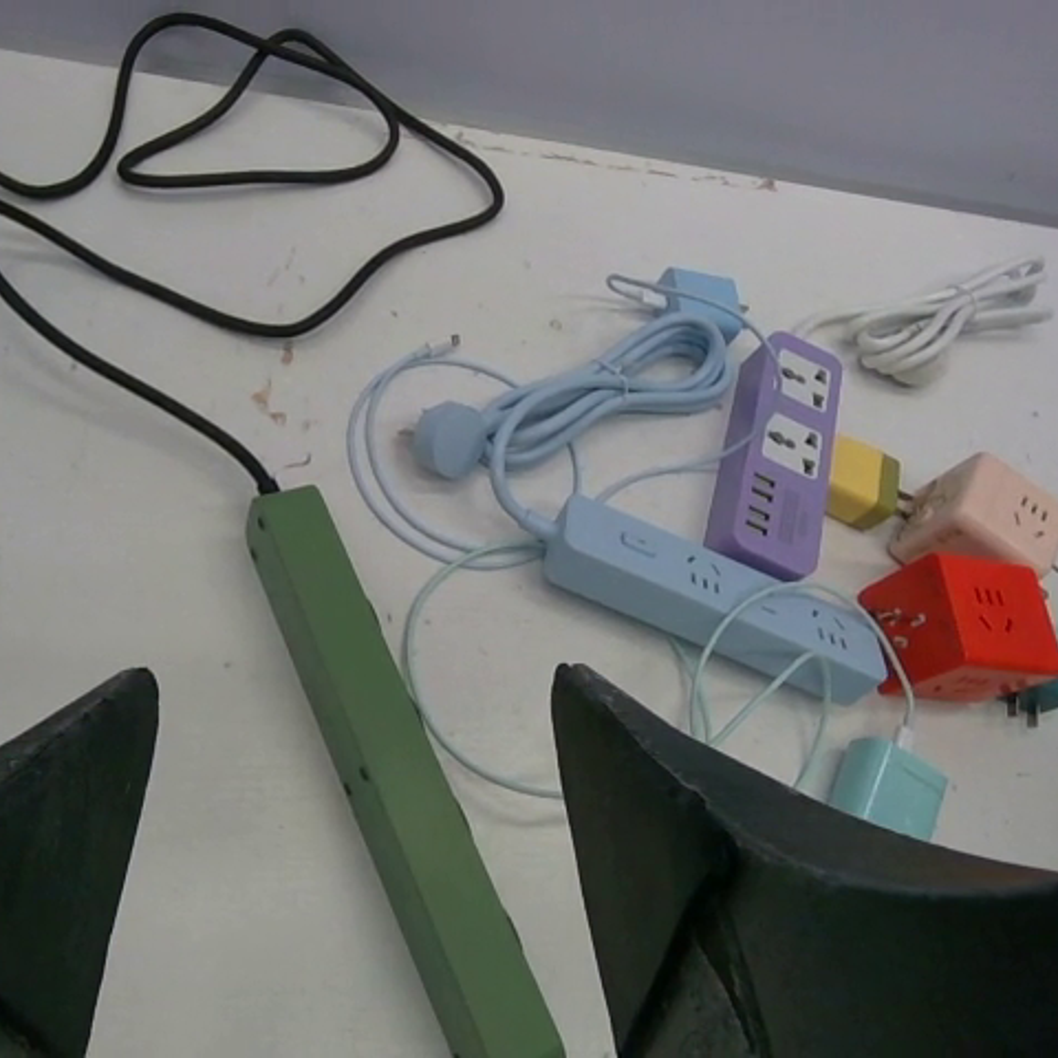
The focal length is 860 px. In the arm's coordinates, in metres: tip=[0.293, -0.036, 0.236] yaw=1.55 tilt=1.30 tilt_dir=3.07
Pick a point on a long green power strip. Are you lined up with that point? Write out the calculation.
Long green power strip: pixel (457, 926)
Going straight down, the gripper lands at: (264, 839)
Offset right in the image ≈ 0.068 m
Offset up in the image ≈ -0.034 m
Image right, in the arm's axes = (cos(yaw), sin(yaw)) = (cos(1.55), sin(1.55)) = (0.021, 1.000)
Image up, in the arm's axes = (-sin(yaw), cos(yaw)) = (-1.000, 0.021)
Move = offset right × image right + offset up × image up = 0.068 × (0.021, 1.000) + (-0.034) × (-1.000, 0.021) = (0.035, 0.067) m
Target = tip + move = (0.293, -0.036) + (0.035, 0.067) = (0.328, 0.031) m
Distance to move = √(0.035² + 0.067²) = 0.076 m
Lined up (within 0.02 m)? 0.076 ≥ 0.02, so no
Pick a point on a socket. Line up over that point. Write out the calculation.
Socket: pixel (774, 483)
Going straight down, the gripper lands at: (264, 839)
Offset right in the image ≈ 0.253 m
Offset up in the image ≈ 0.181 m
Image right, in the arm's axes = (cos(yaw), sin(yaw)) = (cos(1.55), sin(1.55)) = (0.021, 1.000)
Image up, in the arm's axes = (-sin(yaw), cos(yaw)) = (-1.000, 0.021)
Move = offset right × image right + offset up × image up = 0.253 × (0.021, 1.000) + 0.181 × (-1.000, 0.021) = (-0.176, 0.257) m
Target = tip + move = (0.293, -0.036) + (-0.176, 0.257) = (0.117, 0.221) m
Distance to move = √((-0.176)² + 0.257²) = 0.311 m
Lined up before the move (within 0.02 m)? 0.311 ≥ 0.02, so no
